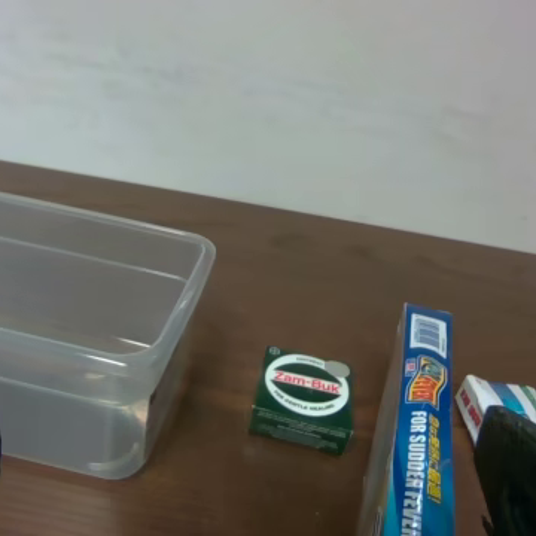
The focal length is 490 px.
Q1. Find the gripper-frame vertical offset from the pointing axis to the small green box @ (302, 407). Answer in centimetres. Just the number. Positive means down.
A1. 13.3

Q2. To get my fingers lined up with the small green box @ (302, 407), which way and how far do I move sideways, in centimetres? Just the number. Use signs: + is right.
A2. 4.0

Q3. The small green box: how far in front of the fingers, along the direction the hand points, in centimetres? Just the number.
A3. 16.4

